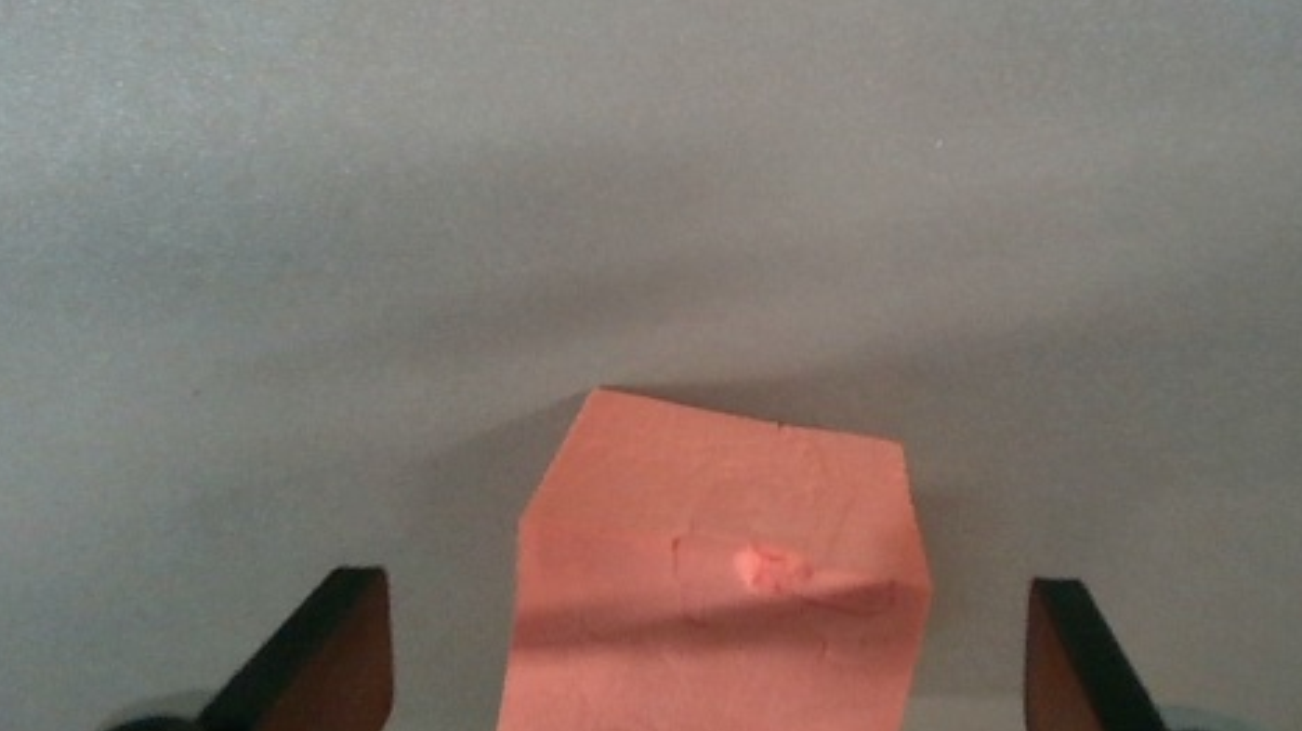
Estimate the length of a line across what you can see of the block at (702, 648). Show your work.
True size ≈ 5.9 cm
Edges: (514, 623), (912, 677)
Apparent size = √((912 − 514)² + (677 − 623)²) = 402 px
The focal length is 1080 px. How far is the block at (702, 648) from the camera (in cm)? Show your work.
Distance = focal length × true size / apparent size = 1080 × 5.9 / 402 = 15.9 cm
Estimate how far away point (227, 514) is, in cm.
21.7
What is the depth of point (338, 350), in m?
0.210
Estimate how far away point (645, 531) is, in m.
0.160
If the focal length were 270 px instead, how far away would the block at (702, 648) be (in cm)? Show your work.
Distance = focal length × true size / apparent size = 270 × 5.9 / 402 = 4.0 cm
